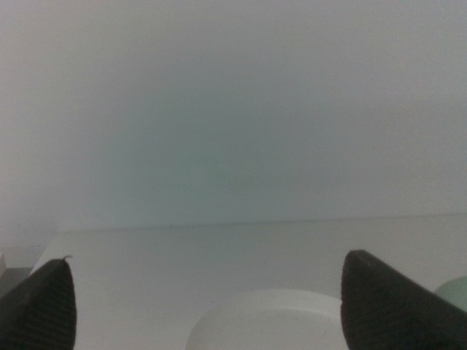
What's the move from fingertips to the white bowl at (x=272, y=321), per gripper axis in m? Travel 0.077 meters to the right, 0.226 meters down and 0.265 meters forward.
